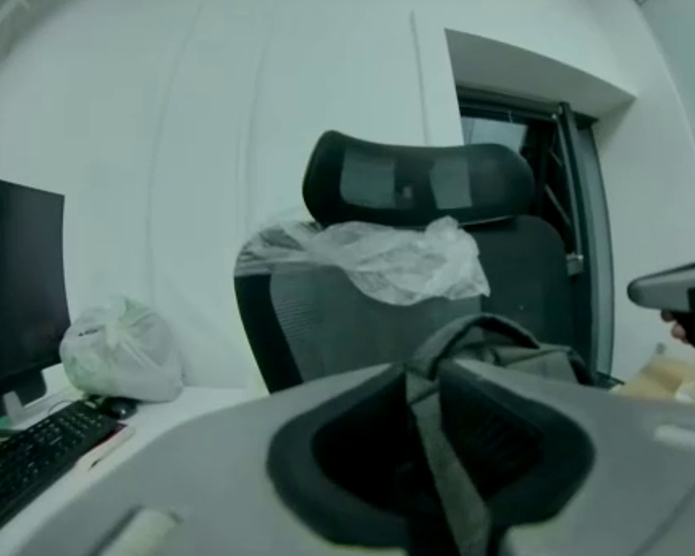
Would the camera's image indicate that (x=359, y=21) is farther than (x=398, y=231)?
Yes

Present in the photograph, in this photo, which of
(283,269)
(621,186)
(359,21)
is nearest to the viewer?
(283,269)

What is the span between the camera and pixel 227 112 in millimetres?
565

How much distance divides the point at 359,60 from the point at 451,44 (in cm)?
35.4

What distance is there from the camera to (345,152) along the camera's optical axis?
307mm

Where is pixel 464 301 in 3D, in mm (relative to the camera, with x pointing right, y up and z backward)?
(156, -35, -305)

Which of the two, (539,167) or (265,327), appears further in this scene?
(539,167)

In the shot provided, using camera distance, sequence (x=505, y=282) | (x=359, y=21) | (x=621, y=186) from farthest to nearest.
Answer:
1. (x=621, y=186)
2. (x=359, y=21)
3. (x=505, y=282)

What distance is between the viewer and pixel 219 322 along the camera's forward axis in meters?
0.609

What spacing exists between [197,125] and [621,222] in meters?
1.880

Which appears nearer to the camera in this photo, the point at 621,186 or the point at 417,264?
the point at 417,264

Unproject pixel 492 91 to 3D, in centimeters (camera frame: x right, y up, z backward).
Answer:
(58.3, 80.5, -73.5)

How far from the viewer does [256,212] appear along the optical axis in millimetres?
581

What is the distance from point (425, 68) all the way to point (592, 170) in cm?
118.2

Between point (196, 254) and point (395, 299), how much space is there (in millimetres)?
541

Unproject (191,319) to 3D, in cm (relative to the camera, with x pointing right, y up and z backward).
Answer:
(-40.2, -11.1, -61.3)

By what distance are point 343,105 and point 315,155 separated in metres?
0.404

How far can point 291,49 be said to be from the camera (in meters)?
0.539

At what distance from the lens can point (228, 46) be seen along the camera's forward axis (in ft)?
1.796

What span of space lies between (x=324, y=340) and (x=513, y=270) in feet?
0.981

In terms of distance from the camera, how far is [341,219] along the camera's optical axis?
29.9cm

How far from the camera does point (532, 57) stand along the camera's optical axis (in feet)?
1.638

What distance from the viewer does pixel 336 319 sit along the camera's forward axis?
299 millimetres
